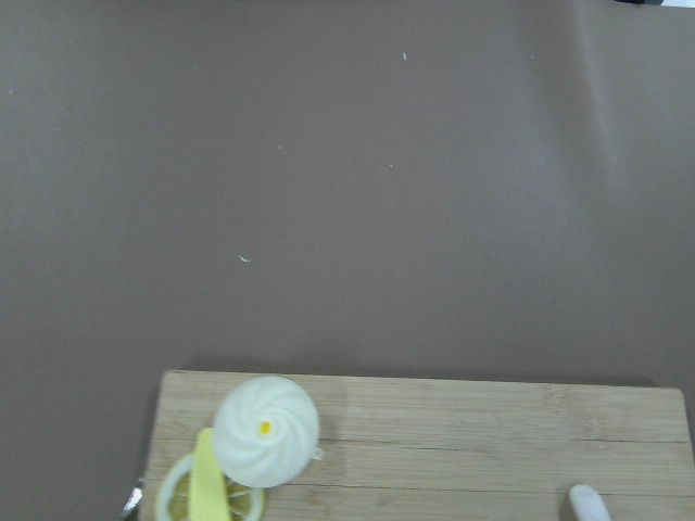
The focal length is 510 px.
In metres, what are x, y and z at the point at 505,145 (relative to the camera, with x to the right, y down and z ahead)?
(0.125, -0.093, 0.401)

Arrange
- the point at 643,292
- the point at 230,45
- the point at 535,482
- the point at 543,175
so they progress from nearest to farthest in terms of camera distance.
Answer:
the point at 535,482 < the point at 643,292 < the point at 543,175 < the point at 230,45

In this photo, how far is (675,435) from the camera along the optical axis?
0.318 meters

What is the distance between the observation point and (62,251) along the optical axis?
35.1 centimetres

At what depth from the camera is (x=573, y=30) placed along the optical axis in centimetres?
44.6

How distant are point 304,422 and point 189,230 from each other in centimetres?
16.6

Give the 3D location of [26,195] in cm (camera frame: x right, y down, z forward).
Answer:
(-23.2, -4.9, 36.3)

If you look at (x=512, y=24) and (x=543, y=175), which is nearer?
(x=543, y=175)

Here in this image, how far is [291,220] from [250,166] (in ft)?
0.180

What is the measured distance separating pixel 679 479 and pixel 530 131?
0.868 ft

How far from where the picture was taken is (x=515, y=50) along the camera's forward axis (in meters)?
0.435

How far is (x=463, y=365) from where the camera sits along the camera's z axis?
340mm

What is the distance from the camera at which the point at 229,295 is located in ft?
1.138

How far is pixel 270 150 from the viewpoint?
0.387 meters

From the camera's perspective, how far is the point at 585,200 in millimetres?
389

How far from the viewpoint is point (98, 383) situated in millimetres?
322

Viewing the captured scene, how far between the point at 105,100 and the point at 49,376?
0.698 feet

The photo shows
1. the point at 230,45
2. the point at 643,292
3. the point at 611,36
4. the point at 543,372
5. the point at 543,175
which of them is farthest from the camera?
the point at 611,36

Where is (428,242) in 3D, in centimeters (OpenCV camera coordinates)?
(5.9, -1.5, 36.9)

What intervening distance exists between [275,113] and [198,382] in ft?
0.703

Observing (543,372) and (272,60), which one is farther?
(272,60)
